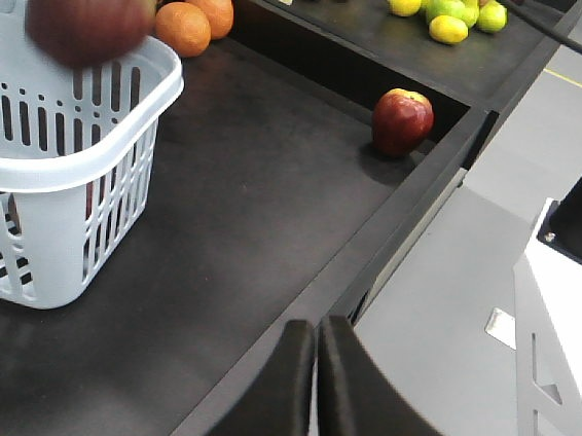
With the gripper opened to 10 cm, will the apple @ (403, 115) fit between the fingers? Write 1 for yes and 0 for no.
1
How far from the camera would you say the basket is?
48.1 cm.
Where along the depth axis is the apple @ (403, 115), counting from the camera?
63.3 cm.
